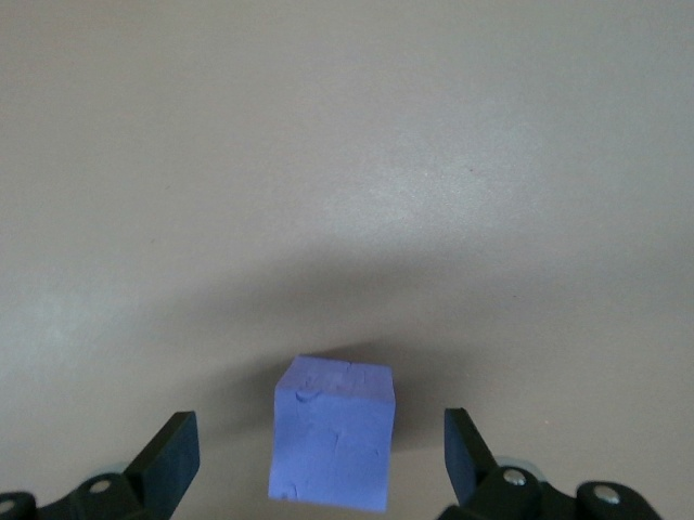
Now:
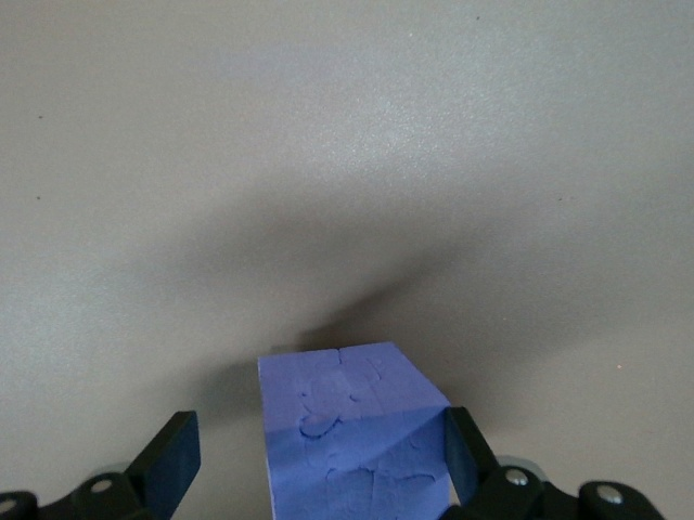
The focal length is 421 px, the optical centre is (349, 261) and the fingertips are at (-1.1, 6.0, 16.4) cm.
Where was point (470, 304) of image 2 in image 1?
[448, 342]
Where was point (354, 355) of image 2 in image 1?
[357, 368]
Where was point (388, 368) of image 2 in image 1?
[373, 378]
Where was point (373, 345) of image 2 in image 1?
[376, 365]
